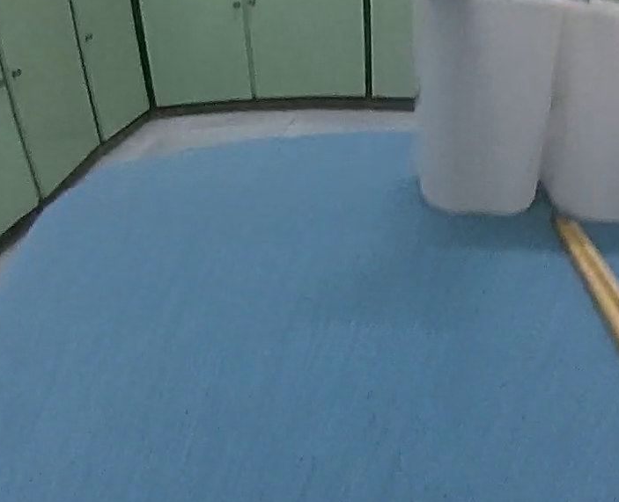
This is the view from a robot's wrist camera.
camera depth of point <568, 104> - 25.0 cm.
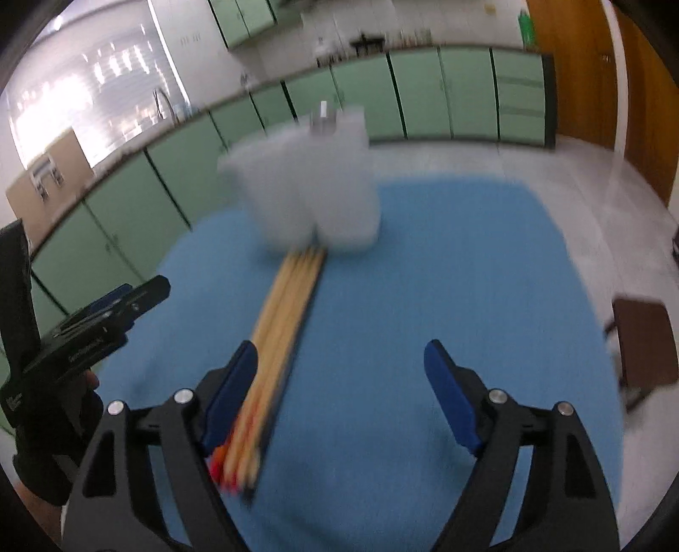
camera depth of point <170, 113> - 138.9 cm.
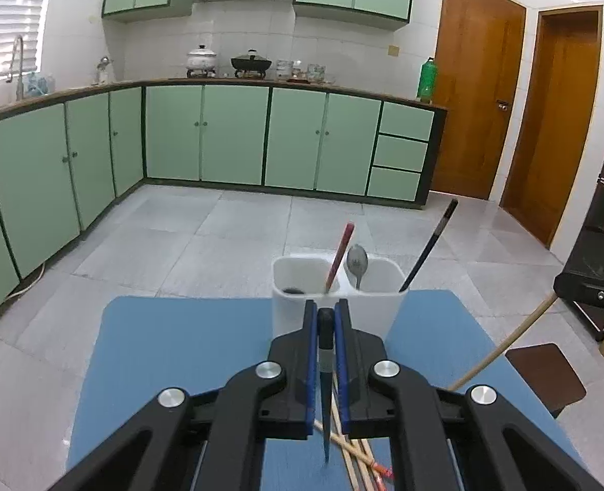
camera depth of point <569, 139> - 172.2 cm.
